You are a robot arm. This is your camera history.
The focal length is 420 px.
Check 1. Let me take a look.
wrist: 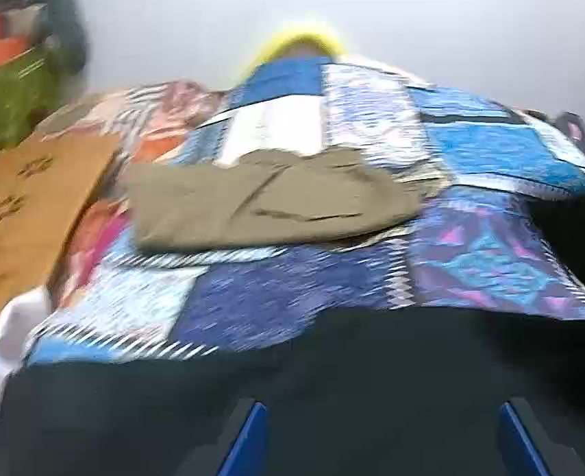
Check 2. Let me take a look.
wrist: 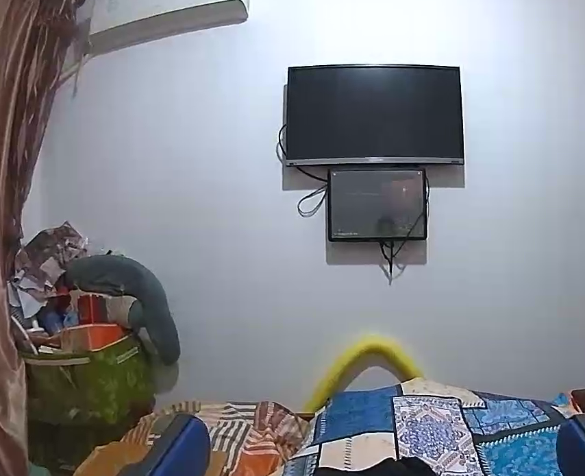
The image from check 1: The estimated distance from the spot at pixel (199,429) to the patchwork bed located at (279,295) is 160 mm.
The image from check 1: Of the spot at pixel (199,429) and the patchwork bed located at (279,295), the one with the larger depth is the patchwork bed located at (279,295).
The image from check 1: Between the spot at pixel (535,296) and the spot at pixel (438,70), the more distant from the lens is the spot at pixel (438,70).
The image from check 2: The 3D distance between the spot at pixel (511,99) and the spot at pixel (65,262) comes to 2105 mm.
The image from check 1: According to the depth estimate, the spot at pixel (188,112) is 982 mm from the camera.
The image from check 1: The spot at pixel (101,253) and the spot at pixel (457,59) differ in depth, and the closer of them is the spot at pixel (101,253).
